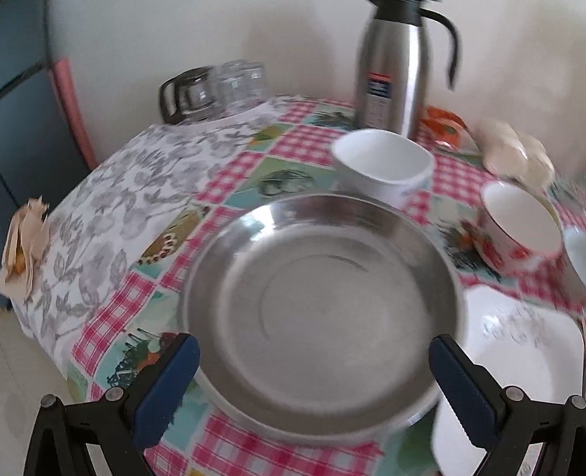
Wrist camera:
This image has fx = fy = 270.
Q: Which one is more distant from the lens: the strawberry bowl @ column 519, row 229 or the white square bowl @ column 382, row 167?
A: It would be the white square bowl.
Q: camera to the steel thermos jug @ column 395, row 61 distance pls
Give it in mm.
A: Looks like 330mm.
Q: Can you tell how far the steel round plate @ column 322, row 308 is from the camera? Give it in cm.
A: 22.8cm.
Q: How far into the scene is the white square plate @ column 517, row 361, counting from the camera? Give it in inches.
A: Looks like 6.4in.
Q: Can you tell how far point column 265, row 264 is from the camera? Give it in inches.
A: Maybe 10.4in.
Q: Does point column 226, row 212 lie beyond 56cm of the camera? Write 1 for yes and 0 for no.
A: 0
